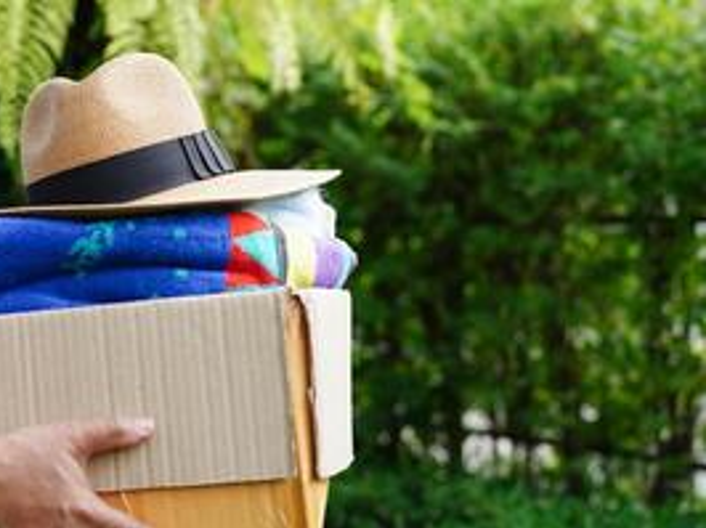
The folded blue clothing lies at roughly 8.1 feet from the camera.
